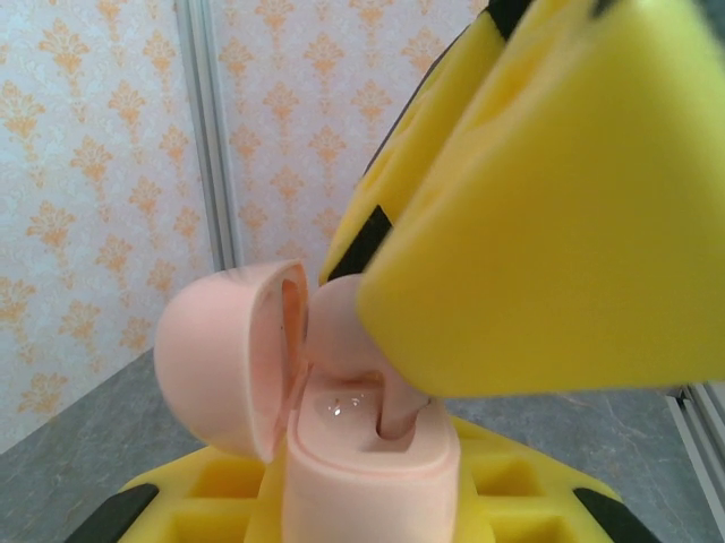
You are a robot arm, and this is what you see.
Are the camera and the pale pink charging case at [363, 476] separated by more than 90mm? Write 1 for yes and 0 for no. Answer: 0
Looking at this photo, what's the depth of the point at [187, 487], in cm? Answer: Looks like 6.2cm.
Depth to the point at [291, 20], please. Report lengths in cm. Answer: Close to 61.2cm.
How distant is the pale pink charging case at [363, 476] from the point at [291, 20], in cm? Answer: Looks like 68.1cm.
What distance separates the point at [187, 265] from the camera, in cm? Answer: I'd estimate 72.9cm.
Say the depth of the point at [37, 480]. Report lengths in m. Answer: Somewhere near 0.451m.
